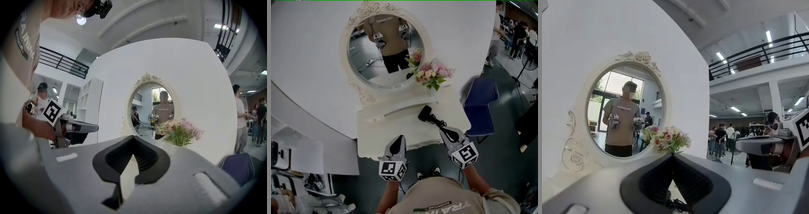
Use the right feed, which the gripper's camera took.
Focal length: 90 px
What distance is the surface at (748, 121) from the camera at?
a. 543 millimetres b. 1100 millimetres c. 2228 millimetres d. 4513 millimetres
d
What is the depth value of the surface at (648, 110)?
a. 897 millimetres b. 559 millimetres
b
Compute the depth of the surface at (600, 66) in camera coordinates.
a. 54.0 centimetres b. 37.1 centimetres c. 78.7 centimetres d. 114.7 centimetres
b
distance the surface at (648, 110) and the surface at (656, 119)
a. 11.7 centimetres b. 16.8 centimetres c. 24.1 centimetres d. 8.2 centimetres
d
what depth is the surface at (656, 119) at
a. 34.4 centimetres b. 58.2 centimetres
b
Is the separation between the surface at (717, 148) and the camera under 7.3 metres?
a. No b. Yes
b
